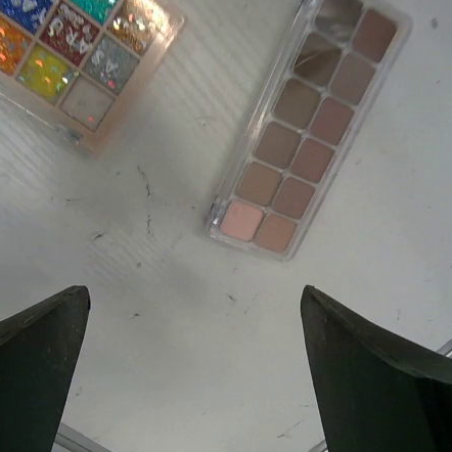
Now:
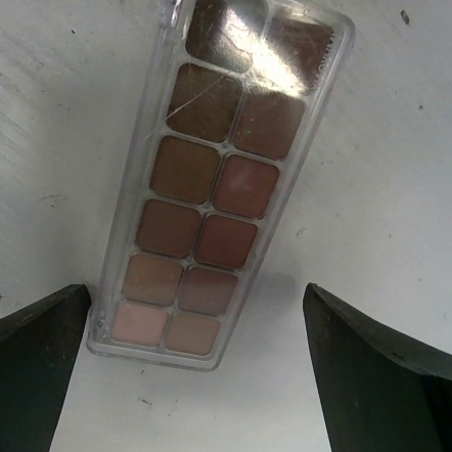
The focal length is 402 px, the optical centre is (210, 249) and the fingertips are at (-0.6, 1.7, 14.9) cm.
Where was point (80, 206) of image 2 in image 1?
[222, 124]
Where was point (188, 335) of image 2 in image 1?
[273, 234]
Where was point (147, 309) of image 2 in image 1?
[250, 208]
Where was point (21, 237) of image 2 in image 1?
[176, 146]
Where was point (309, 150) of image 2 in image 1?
[375, 101]
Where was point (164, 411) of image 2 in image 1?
[242, 307]
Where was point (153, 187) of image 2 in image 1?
[275, 113]
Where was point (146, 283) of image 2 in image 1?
[254, 186]
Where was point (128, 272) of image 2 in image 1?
[244, 176]
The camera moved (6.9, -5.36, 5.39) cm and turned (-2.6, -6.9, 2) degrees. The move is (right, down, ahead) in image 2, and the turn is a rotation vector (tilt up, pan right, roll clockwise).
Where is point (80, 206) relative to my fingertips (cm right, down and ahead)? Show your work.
Same point in image 1: (222, 124)
Lens distortion: small
Corrected for the turn = (222, 124) rotated by (2.6, 6.9, -2) degrees = (267, 101)
Shift in x = 267 − 80 = 187 px
Pixels from centre = 267 − 210 = 57 px
Depth = (focal length × move right − pixels from centre × move ahead) ÷ shift = (402 × 6.9 − 57 × 5.39) ÷ 187 = (2773.8 − 307.23) ÷ 187 = 2466.57 ÷ 187 = 13.2 cm
Right of the camera = (x − centre x) × depth ÷ focal length = (80 − 210) × 13.2 ÷ 402 = -4.3 cm
Down from the camera = (y − centre y) × depth ÷ focal length = (206 − 249) × 13.2 ÷ 402 = -1.4 cm
Offset = (right, down, depth) − fingertips = (-4.3, -1.4, 13.2) − (-0.6, 1.7, 14.9) = (-3.7, -3.1, -1.7) cm
Between the fingers? no
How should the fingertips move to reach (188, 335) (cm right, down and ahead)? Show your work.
Same point in image 1: (273, 234)
Lens distortion: small
Corrected for the turn = (273, 234) rotated by (2.6, 6.9, -2) degrees = (323, 212)
Shift in x = 323 − 188 = 135 px
Pixels from centre = 323 − 210 = 113 px
Depth = (focal length × move right − pixels from centre × move ahead) ÷ shift = (402 × 6.9 − 113 × 5.39) ÷ 135 = (2773.8 − 609.07) ÷ 135 = 2164.73 ÷ 135 = 16.0 cm
Right of the camera = (x − centre x) × depth ÷ focal length = (188 − 210) × 16.0 ÷ 402 = -0.9 cm
Down from the camera = (y − centre y) × depth ÷ focal length = (335 − 249) × 16.0 ÷ 402 = 3.4 cm
Offset = (right, down, depth) − fingertips = (-0.9, 3.4, 16.0) − (-0.6, 1.7, 14.9) = (-0.3, 1.7, 1.1) cm
Between the fingers? no
